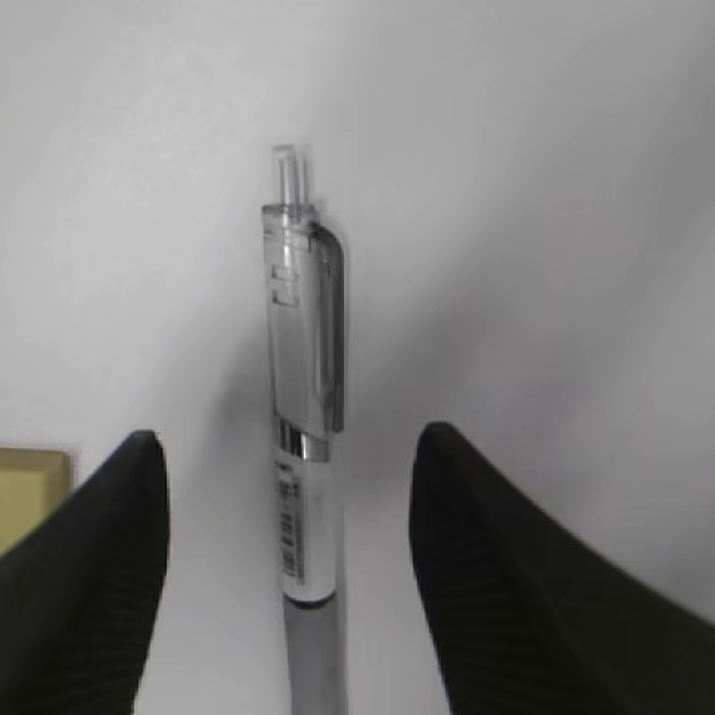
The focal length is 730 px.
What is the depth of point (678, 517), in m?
0.158
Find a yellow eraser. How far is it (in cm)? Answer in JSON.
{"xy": [3, 490], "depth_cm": 15.1}
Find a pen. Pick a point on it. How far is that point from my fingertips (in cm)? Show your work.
Where the fingertips would meet: pixel (292, 483), depth ≈ 12.1 cm
Pen: pixel (301, 252), depth ≈ 14.6 cm
Ahead = object depth - fingertip depth = 14.6 - 12.1 = 2.5 cm
Right of the fingertips ≈ 0.2 cm
Down from the fingertips ≈ -4.1 cm
Straight-line distance = √(ahead² + right² + down²) = √(2.5² + 0.2² + (-4.1)²) = 4.8 cm
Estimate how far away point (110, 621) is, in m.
0.088
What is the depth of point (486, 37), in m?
0.137
